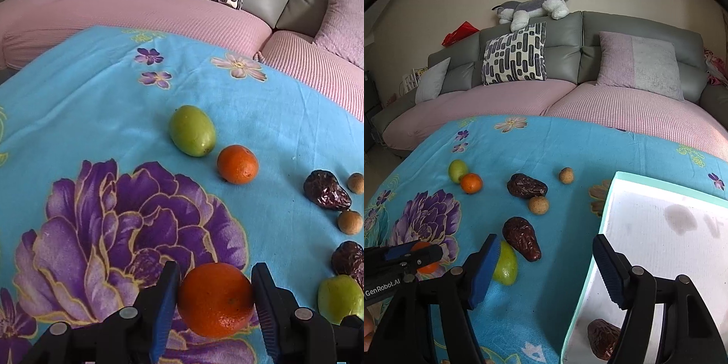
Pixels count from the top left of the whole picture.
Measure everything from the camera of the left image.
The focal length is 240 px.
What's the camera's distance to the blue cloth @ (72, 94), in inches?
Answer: Approx. 9.1 in
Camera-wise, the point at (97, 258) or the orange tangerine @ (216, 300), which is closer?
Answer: The orange tangerine @ (216, 300)
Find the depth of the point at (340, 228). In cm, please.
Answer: Approx. 18.2 cm
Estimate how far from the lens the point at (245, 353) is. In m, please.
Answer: Approx. 0.119 m
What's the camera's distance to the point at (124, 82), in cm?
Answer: Approx. 25.5 cm
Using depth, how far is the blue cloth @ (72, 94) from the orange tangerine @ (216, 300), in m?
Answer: Approx. 0.243 m
